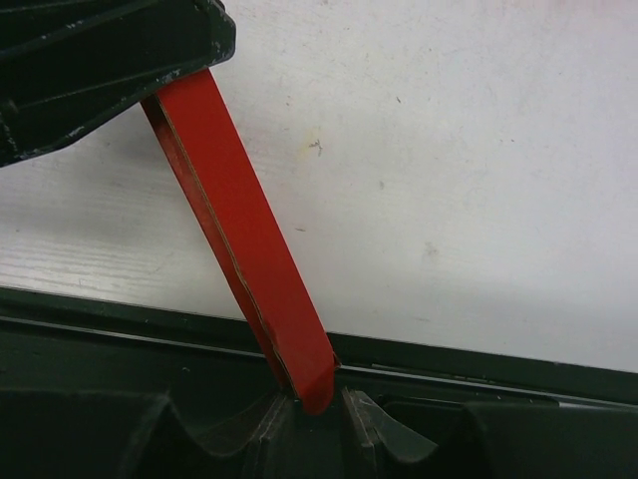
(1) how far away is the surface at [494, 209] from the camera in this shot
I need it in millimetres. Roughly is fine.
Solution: approximately 254 millimeters
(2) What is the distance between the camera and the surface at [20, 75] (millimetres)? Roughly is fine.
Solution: approximately 86 millimeters
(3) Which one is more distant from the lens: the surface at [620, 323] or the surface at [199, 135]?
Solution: the surface at [620, 323]
